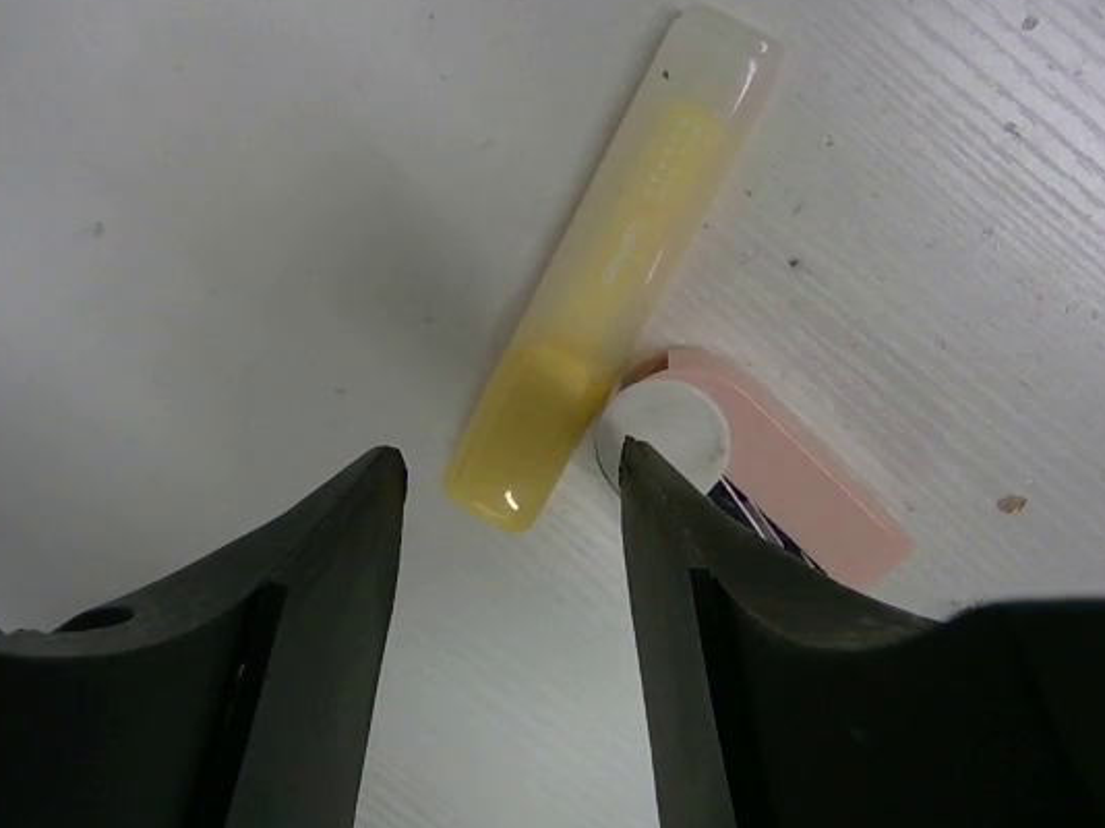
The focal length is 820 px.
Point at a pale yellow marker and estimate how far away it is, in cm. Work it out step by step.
Location: (708, 81)
Edges: (486, 519), (738, 22)
Span in the image = √((738 − 486)² + (519 − 22)²) = 557 px
Actual span ≈ 11.6 cm
Depth = focal length × actual span ÷ span in the image = 820 × 11.6 ÷ 557 = 17.1 cm
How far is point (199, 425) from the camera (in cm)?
20.4
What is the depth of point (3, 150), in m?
0.197
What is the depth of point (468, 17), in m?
0.172
